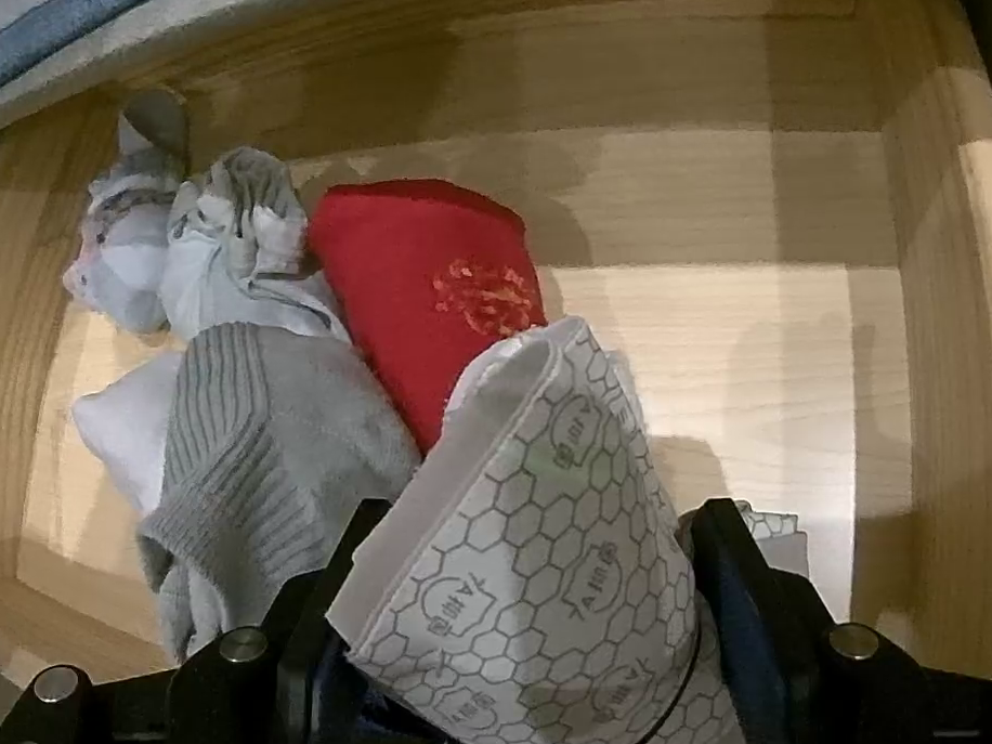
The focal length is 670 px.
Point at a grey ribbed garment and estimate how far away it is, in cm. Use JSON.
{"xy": [268, 454], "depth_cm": 15.0}
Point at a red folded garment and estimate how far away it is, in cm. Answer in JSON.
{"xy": [441, 291], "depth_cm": 17.8}
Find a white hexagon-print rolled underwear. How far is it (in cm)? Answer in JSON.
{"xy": [549, 573], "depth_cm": 8.3}
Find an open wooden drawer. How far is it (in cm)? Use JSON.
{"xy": [950, 302], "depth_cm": 14.9}
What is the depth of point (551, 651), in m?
0.084
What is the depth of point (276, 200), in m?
0.215
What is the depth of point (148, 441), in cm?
18.0
